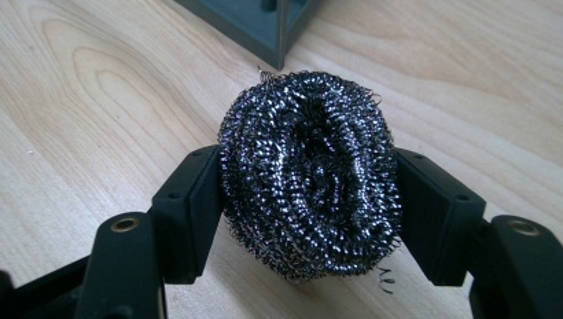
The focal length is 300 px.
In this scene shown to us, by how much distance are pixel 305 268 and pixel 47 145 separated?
0.457ft

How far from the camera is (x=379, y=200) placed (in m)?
0.078

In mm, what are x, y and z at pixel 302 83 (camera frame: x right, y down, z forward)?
(6, -22, 85)

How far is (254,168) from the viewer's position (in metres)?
0.078

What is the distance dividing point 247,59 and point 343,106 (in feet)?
0.299

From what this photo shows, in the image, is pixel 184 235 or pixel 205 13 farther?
pixel 205 13

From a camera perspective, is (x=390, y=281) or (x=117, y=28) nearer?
(x=390, y=281)

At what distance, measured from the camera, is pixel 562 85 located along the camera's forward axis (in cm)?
15.3

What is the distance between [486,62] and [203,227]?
16.6 cm

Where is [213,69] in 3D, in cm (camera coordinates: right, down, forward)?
(-3.6, -4.7, 15.5)

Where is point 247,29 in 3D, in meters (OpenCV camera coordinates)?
(-0.017, -0.064, 0.146)

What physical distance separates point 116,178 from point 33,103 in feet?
0.205

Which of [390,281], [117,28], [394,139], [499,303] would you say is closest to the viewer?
[499,303]

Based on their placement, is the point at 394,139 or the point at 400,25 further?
the point at 400,25

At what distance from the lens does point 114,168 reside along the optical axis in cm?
13.8

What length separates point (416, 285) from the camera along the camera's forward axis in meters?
0.122

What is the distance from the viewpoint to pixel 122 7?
16.9 centimetres

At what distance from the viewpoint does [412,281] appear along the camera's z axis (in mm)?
122

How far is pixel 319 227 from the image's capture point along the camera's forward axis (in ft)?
0.241

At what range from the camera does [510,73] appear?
0.508 feet

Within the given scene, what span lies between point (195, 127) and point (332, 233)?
0.313 feet

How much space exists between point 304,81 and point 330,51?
0.084 meters

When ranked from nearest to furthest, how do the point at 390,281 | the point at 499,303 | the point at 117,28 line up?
1. the point at 499,303
2. the point at 390,281
3. the point at 117,28
